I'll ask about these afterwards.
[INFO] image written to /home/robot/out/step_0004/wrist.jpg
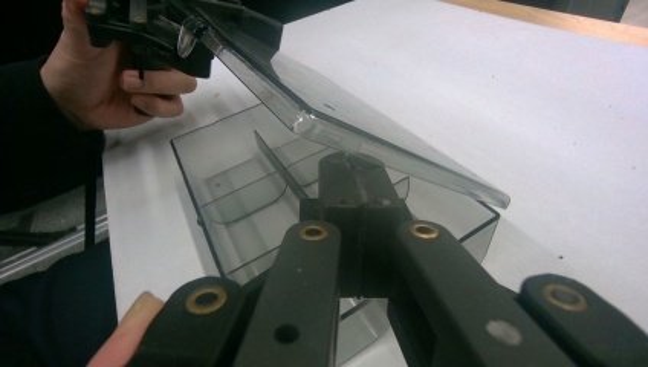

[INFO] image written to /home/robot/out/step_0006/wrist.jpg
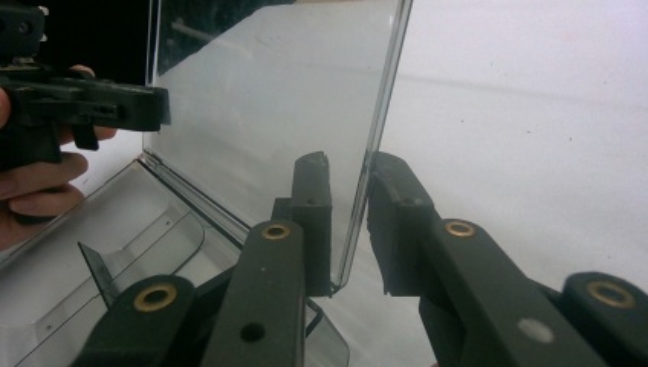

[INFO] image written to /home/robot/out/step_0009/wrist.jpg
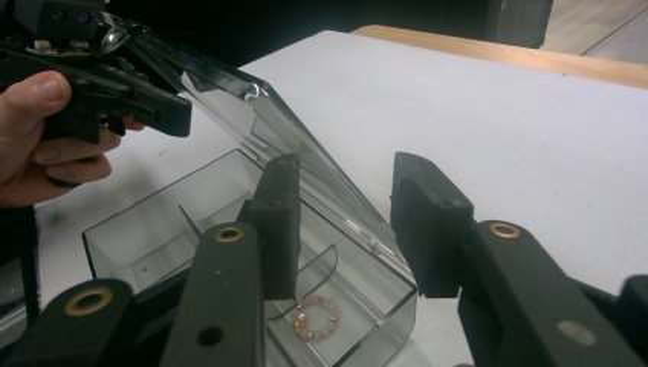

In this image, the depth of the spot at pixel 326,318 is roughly 190 mm.
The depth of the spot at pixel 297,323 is 191 mm.
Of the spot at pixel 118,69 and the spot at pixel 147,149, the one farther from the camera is the spot at pixel 147,149.
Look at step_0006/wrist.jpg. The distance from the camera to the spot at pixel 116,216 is 217 mm.
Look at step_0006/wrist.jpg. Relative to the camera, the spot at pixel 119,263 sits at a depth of 214 mm.
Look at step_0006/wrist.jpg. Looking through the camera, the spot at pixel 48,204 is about 225 mm away.
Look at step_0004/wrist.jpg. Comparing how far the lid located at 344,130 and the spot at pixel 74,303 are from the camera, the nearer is the lid located at 344,130.
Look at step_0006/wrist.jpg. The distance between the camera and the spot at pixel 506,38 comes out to 249 mm.
